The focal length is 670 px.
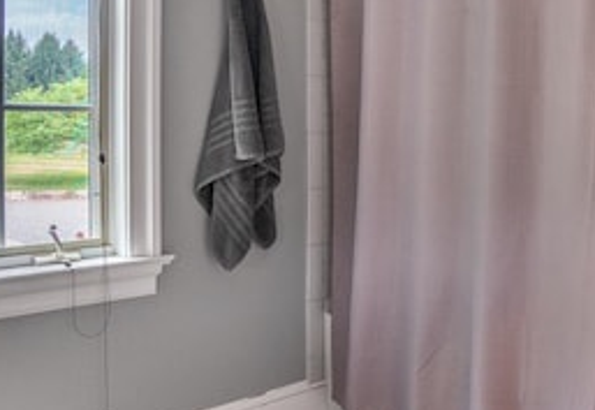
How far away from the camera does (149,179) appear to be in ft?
7.08

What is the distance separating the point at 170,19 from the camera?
2155 mm

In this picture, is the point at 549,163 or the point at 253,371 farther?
the point at 253,371

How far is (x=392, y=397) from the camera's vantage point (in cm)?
221

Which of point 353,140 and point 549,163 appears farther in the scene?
point 353,140

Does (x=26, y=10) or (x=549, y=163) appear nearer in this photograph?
(x=549, y=163)

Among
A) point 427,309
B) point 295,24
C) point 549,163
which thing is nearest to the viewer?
point 549,163

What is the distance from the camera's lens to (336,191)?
241 centimetres

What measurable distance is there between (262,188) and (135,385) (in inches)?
27.0

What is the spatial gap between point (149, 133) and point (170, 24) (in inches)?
13.4

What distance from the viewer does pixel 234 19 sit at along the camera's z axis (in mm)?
2186

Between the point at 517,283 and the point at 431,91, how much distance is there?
0.60m

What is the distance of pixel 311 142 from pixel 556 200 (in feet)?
3.46

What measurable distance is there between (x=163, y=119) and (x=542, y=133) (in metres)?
1.16

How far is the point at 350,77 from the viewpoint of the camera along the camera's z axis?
2309 mm

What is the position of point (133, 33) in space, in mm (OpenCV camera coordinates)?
(-463, -513, 2108)

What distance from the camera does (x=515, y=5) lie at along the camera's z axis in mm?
1674

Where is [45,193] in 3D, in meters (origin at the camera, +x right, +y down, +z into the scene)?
(-0.70, -0.05, 2.17)

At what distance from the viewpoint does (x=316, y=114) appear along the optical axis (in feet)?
8.05

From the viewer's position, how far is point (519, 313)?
1.75 metres

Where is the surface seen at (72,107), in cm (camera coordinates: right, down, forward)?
(-63, -30, 217)

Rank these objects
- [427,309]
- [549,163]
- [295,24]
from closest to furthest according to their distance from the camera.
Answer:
1. [549,163]
2. [427,309]
3. [295,24]

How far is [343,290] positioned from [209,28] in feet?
3.23
